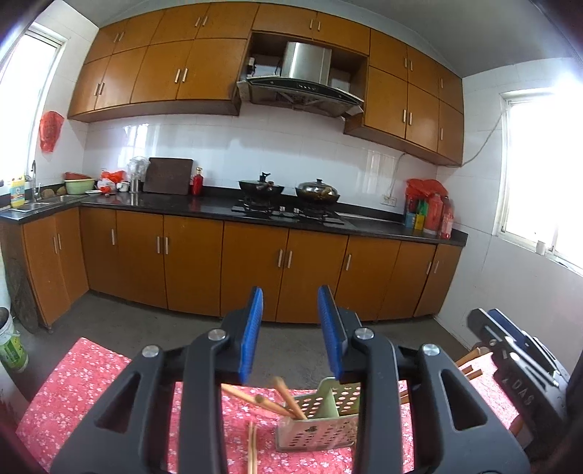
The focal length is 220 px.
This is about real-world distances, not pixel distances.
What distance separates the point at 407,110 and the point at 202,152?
169.6 cm

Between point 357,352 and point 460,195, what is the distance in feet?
7.379

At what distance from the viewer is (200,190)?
1653 millimetres

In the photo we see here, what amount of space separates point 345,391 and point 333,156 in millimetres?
1803

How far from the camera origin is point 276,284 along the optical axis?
1.398 metres

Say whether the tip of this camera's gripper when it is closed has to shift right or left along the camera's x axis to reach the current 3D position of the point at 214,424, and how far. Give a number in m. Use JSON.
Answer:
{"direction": "left", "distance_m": 0.019}

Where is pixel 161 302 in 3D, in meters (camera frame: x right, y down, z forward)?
(-0.895, 0.443, 1.327)

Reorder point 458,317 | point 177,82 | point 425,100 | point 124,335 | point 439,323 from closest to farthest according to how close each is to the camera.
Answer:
point 124,335
point 177,82
point 425,100
point 458,317
point 439,323

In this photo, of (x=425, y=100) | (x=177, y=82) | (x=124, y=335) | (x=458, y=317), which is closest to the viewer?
(x=124, y=335)

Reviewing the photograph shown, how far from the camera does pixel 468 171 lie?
59.64 inches

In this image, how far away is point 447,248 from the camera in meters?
1.525

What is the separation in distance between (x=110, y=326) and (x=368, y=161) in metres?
2.415

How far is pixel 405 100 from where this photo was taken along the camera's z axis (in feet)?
4.473

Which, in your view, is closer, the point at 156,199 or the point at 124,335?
the point at 124,335

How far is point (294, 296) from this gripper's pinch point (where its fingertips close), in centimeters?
135.7

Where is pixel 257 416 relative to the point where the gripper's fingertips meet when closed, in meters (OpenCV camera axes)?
(-0.058, 0.274, 0.164)

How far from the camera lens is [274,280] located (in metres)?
1.389

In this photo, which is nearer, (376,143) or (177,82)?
(177,82)

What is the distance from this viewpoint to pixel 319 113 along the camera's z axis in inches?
65.33

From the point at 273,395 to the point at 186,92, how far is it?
1662 mm

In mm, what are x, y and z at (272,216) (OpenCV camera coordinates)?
(-113, -129, 1338)

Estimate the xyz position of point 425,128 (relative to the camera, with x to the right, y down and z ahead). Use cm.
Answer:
(111.1, -90.6, 144.6)

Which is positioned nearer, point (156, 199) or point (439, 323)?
point (156, 199)

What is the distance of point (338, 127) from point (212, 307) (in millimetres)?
1722

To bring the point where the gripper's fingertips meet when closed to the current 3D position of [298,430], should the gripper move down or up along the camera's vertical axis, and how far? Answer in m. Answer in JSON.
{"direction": "down", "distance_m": 0.202}

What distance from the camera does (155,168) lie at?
5.059 feet

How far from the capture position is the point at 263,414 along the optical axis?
301mm
